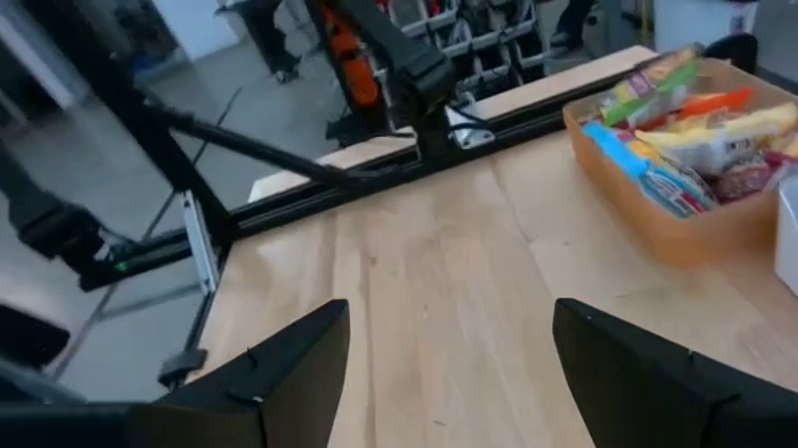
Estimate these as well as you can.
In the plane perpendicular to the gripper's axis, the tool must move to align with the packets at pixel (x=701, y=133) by 0.256 m right and 0.013 m up.
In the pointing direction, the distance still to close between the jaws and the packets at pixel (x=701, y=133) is 0.303 m.
